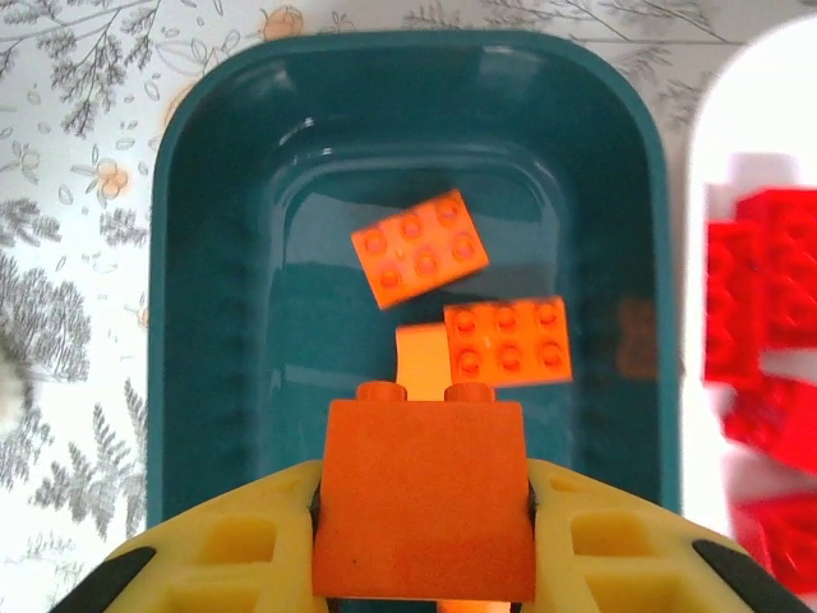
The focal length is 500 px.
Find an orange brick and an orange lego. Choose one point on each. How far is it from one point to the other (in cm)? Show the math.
Orange brick: at (503, 344), depth: about 19.4 cm
Orange lego: at (427, 245), depth: about 19.8 cm
Offset in the image plane: about 4.9 cm
Depth offset = 19.8 - 19.4 = 0.4 cm
Distance = sqrt(offset in the image plane^2 + depth offset^2) = sqrt(4.9^2 + 0.4^2) = 4.9 cm
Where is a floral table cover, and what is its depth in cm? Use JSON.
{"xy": [97, 73], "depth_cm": 23.1}
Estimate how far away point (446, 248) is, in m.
0.198
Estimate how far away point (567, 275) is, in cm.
20.8
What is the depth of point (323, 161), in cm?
21.7
